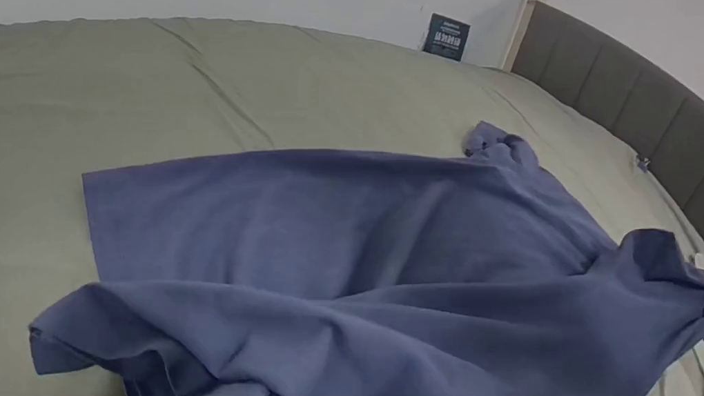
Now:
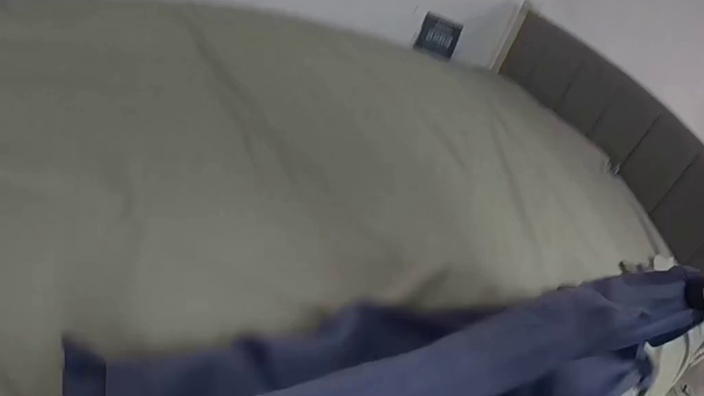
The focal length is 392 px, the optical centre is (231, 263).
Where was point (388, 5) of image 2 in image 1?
[392, 9]
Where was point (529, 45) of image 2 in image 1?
[539, 39]
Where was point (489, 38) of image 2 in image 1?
[498, 35]
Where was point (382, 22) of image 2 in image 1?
[386, 28]
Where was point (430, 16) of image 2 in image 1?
[436, 17]
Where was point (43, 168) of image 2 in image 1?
[8, 232]
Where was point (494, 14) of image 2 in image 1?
[501, 9]
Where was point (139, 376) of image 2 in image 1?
out of view
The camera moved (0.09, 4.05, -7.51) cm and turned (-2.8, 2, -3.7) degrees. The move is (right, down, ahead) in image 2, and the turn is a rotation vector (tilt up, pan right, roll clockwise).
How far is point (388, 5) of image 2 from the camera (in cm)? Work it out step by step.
Match in image 1: (392, 9)
Lens distortion: too large to triangulate
Depth by eye ≈ 103.2 cm
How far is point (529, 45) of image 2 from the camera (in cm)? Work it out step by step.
Match in image 1: (539, 39)
Lens distortion: too large to triangulate
Depth by eye ≈ 95.9 cm
